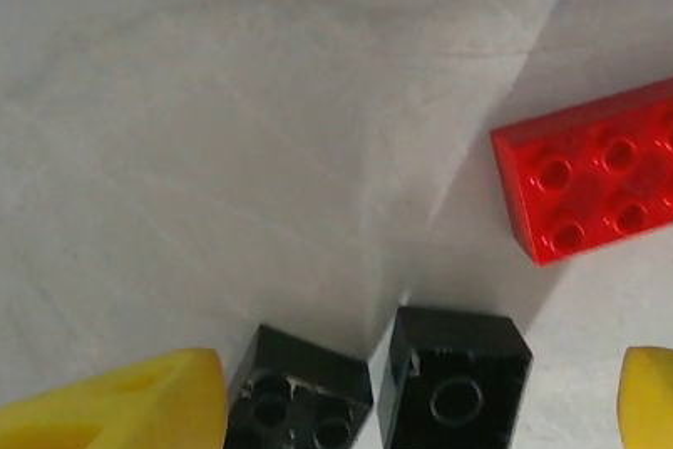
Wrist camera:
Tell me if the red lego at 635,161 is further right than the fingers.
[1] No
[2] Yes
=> [2]
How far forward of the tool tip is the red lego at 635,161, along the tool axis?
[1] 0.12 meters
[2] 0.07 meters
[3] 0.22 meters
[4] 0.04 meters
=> [2]
